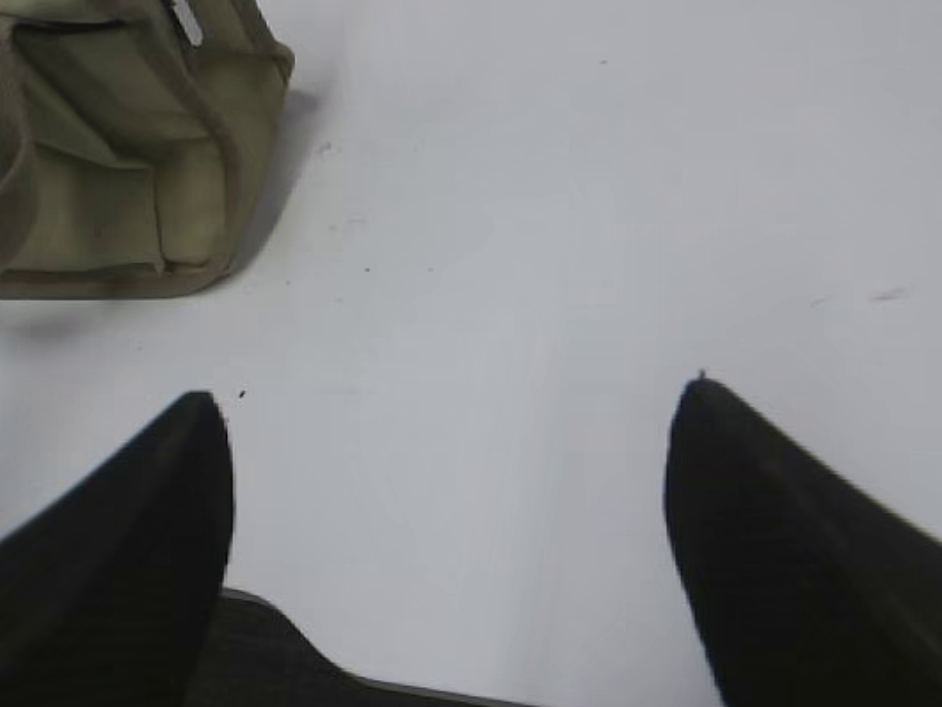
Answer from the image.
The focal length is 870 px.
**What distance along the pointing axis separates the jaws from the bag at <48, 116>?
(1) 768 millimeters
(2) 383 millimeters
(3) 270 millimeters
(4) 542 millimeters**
3

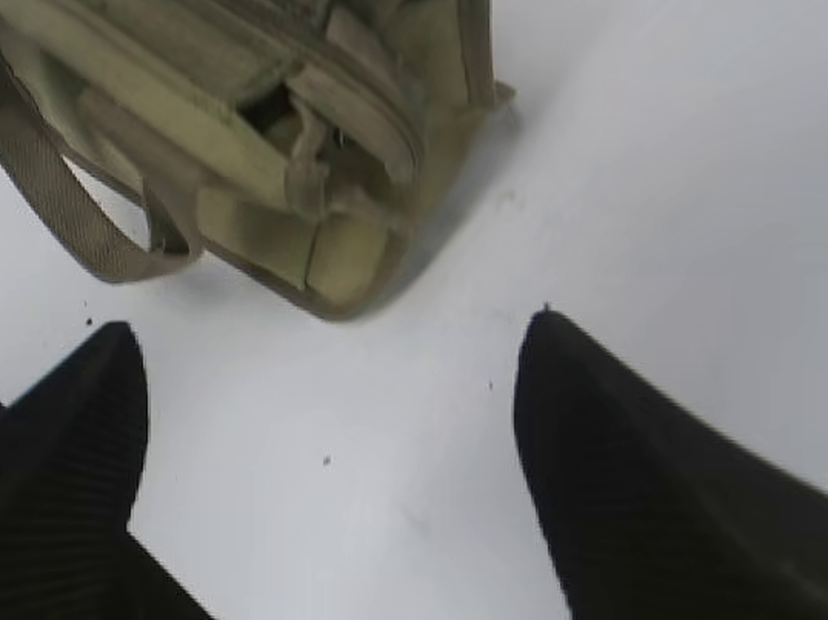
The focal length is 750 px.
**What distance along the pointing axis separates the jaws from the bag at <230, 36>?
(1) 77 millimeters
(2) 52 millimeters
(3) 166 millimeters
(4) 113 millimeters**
3

